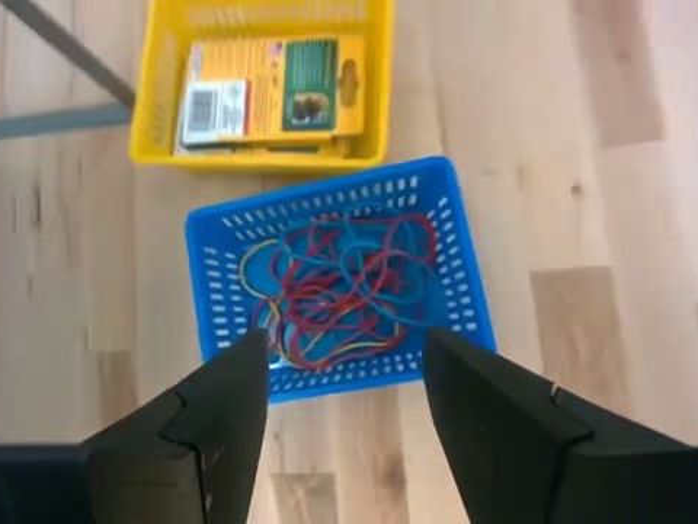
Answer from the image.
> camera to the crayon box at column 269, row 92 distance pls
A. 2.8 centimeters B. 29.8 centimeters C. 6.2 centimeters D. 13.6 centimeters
B.
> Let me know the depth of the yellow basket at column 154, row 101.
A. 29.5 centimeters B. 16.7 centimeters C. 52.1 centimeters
A.
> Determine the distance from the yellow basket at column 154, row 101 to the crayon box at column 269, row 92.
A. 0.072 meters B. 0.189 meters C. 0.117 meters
A.
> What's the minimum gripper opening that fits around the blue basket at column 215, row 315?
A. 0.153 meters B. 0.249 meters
A.
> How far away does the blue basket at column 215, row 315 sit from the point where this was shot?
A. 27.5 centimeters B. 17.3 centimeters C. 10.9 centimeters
A.
